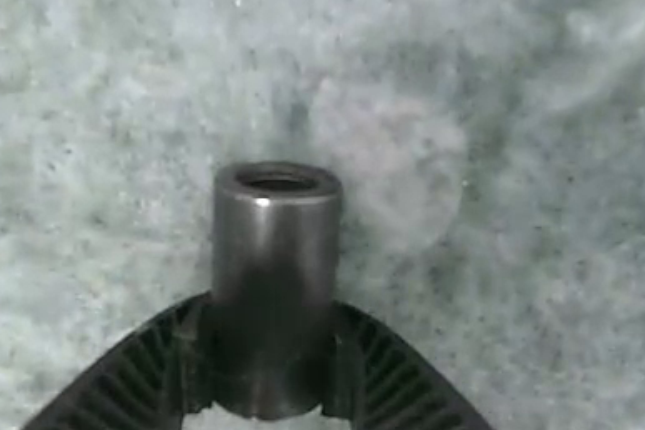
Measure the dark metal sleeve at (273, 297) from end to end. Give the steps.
Physical size ≈ 4.1 cm
Endpoints: (268, 419), (280, 162)
Size in pixels = √((280 − 268)² + (419 − 162)²) = 257 px
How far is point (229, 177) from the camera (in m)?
0.12
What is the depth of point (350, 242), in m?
0.13
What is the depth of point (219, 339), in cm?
11.6
